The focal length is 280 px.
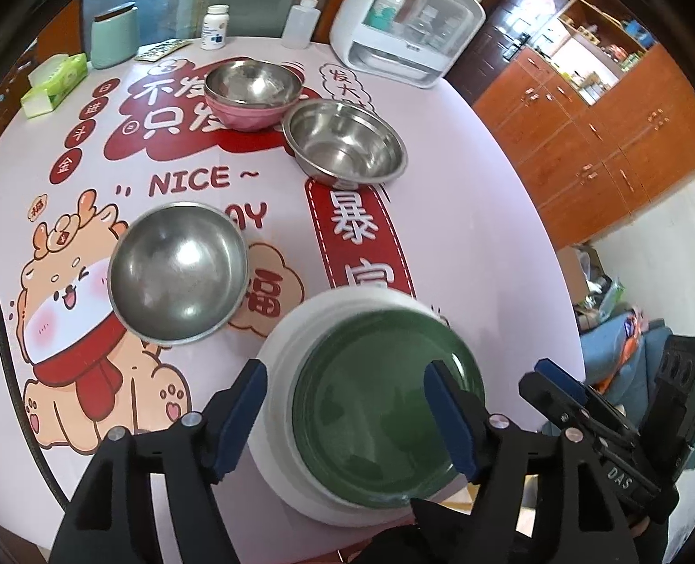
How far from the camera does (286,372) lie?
22.6 centimetres

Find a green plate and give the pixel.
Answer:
[384,408]

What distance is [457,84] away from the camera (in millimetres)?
2367

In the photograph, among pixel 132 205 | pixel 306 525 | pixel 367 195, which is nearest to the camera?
pixel 306 525

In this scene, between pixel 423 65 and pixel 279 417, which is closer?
pixel 279 417

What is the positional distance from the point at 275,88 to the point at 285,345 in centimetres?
34.9

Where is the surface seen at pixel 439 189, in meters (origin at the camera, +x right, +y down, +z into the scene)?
(0.150, -0.152, 0.421)

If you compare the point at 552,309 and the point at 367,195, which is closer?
the point at 367,195

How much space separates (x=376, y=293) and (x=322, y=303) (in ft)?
0.193

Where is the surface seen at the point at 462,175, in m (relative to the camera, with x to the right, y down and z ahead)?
(0.214, -0.201, 0.465)

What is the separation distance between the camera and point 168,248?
0.688 ft

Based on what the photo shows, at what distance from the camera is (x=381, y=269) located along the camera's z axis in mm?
322

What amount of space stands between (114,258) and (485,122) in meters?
2.394

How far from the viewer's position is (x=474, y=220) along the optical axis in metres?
0.428

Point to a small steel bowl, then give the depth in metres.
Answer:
(177, 271), 0.215 metres

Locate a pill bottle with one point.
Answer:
(216,26)

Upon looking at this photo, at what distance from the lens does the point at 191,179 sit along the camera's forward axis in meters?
0.275

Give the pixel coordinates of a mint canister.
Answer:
(112, 35)

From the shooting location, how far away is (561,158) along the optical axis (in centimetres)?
128.8

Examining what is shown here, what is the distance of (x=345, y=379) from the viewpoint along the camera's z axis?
23.0 cm

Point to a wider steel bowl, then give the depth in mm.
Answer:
[344,142], 377 mm

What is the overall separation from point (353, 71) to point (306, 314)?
55.3 cm

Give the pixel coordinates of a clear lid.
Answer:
(407,26)
